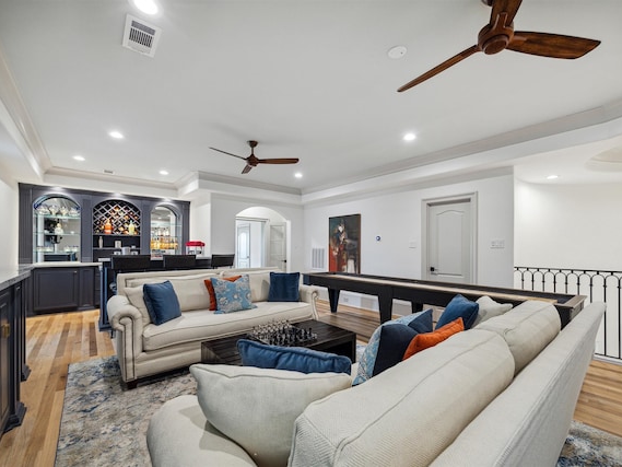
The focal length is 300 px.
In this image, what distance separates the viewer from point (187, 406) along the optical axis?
114 cm

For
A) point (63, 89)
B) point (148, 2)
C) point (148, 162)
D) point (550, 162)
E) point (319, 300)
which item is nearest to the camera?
point (148, 2)

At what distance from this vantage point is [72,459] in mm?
1755

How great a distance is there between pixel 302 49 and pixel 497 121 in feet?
8.06

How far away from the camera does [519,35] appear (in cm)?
164

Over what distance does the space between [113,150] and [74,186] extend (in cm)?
202

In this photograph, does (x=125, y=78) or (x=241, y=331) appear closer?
(x=125, y=78)

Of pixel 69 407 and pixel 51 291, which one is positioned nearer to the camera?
pixel 69 407

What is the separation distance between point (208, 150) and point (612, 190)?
6.35 metres

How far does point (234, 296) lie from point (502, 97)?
11.0 feet

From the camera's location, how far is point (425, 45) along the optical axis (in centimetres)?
208

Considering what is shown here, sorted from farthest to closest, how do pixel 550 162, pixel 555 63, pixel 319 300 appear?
pixel 319 300 → pixel 550 162 → pixel 555 63

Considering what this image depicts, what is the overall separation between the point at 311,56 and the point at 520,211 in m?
4.26

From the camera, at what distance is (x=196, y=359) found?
2929 mm

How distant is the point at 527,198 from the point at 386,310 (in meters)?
3.24

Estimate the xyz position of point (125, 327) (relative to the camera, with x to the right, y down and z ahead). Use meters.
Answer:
(-1.59, 0.81, 2.57)

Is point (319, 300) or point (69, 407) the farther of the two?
point (319, 300)

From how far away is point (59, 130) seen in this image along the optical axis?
11.9 ft

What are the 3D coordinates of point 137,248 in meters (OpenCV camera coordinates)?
(-3.64, 0.32, 6.29)

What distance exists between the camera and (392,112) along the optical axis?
10.2 ft

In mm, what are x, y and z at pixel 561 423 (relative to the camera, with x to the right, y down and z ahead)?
(998, 758, 1182)

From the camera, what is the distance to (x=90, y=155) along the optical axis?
15.0ft

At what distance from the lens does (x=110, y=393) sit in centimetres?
252
